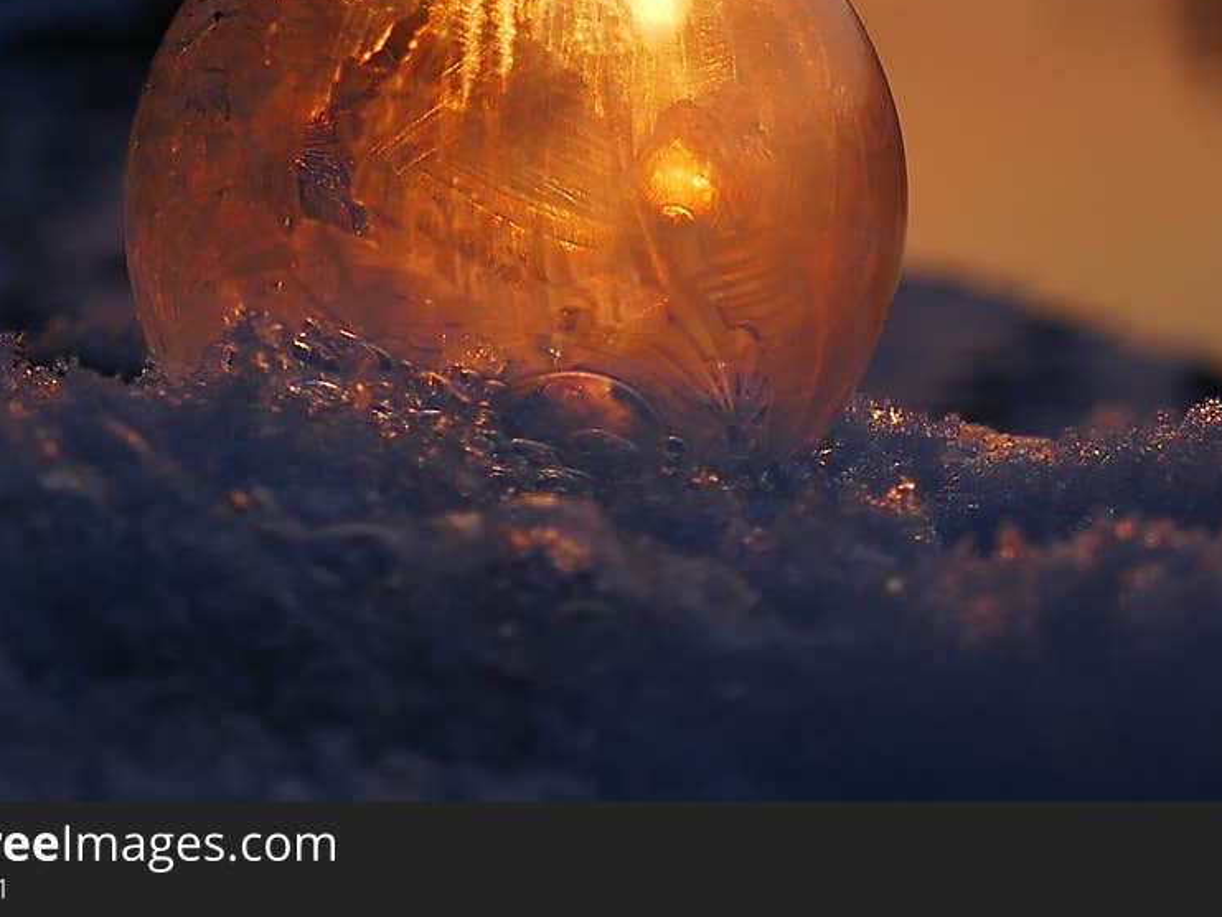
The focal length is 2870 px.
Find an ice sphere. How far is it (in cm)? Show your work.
Location: (528, 136)
Edges: (152, 70), (904, 202)
Span in pixels = √((904 - 152)² + (202 - 70)²) = 763 px
Actual span ≈ 5.9 cm
Distance = focal length × actual span / span in pixels = 2870 × 5.9 / 763 = 22.2 cm
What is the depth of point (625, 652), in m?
0.185
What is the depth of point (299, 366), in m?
0.215
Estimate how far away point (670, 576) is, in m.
0.191
